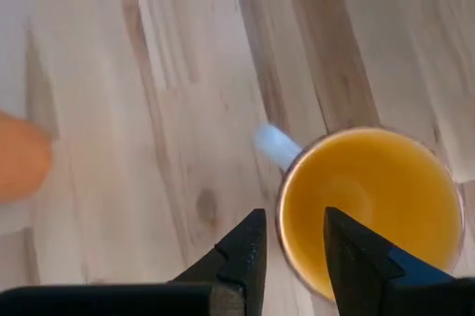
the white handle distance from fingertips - 15 cm
